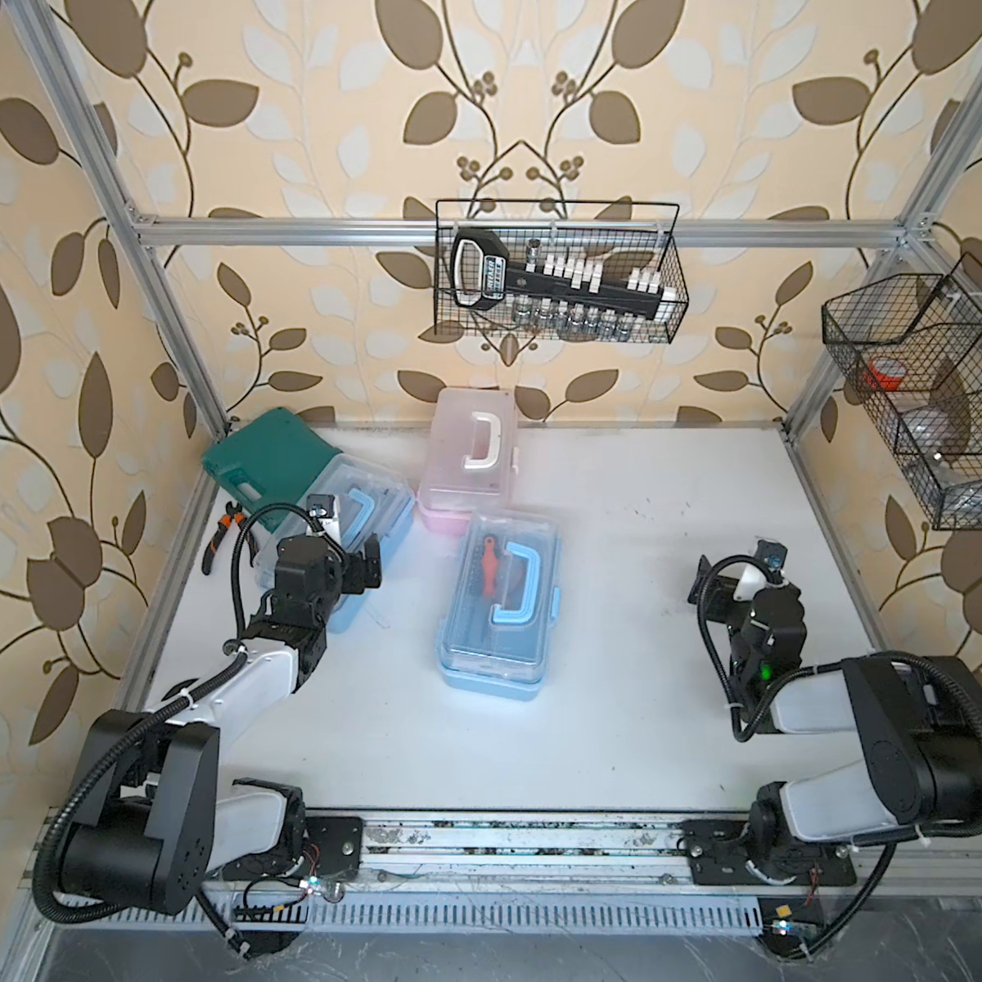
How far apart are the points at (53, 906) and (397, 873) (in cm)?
44.1
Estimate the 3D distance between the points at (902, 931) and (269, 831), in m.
0.733
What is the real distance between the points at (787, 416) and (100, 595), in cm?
128.9
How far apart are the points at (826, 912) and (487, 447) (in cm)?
76.3
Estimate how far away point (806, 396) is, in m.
1.186
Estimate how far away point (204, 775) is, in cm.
43.7
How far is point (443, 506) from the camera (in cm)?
100.3
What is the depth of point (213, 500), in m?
1.130
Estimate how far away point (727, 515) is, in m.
1.086
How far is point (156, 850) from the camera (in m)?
0.416
